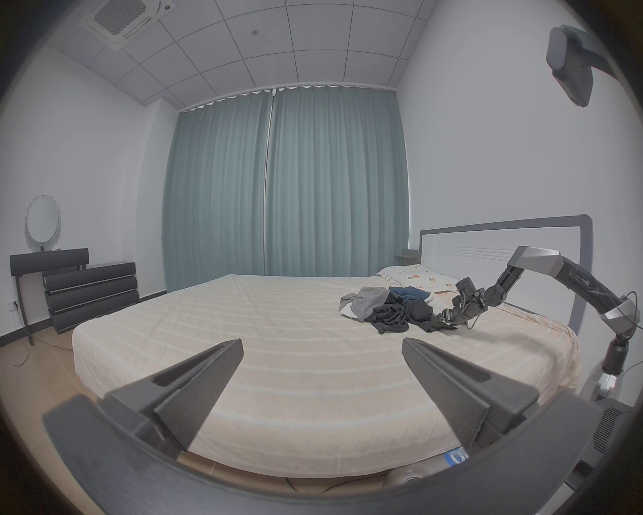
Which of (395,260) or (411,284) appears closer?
(411,284)

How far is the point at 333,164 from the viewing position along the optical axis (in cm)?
186.3

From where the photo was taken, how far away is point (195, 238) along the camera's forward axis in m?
1.946

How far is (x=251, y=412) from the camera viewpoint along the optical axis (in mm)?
255

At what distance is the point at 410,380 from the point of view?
1.105 ft

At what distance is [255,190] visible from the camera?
6.220ft

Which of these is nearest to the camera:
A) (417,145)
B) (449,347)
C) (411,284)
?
(449,347)

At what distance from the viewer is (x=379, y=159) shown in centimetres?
185.8

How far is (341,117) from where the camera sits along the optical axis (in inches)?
71.05

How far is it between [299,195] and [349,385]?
1871 mm

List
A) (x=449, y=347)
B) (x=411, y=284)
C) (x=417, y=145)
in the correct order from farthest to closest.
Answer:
(x=417, y=145) > (x=411, y=284) > (x=449, y=347)

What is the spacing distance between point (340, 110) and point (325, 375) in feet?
8.516

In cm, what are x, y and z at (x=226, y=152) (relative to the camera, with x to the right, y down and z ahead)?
(-120.6, -134.3, 185.2)

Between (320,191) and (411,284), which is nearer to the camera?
(411,284)

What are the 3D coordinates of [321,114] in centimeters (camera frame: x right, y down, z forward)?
(0.8, -179.1, 180.4)

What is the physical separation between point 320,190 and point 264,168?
72.8 centimetres

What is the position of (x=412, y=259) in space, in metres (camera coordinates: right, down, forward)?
(0.965, 0.017, 1.708)

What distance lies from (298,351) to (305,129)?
2278 millimetres

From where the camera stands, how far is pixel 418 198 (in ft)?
5.445

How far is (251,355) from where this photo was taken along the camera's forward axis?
44.1 cm

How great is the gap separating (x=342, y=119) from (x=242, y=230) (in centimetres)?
184.2

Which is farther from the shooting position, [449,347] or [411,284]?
[411,284]

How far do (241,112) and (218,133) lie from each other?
0.429m
